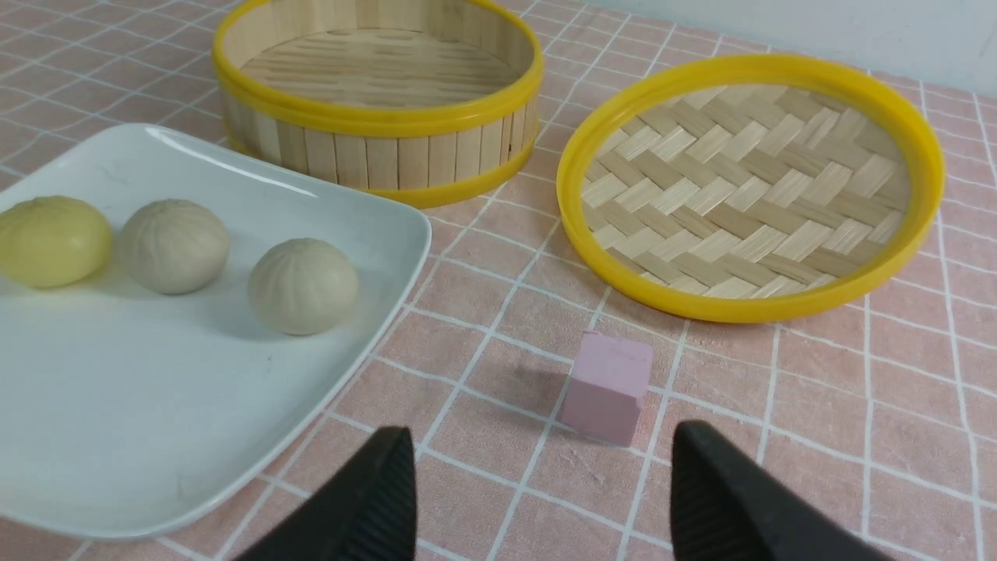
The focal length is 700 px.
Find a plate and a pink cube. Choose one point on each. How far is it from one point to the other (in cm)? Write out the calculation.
Plate: pixel (116, 437), depth ≈ 30.7 cm
Pink cube: pixel (606, 386), depth ≈ 31.1 cm
Difference across the image ≈ 21.4 cm
Depth difference = 31.1 - 30.7 = 0.4 cm
Total distance = sqrt(difference across the image^2 + depth difference^2) = sqrt(21.4^2 + 0.4^2) = 21.4 cm
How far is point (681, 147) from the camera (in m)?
0.491
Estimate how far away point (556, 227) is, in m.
0.456
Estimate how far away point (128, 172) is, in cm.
44.0
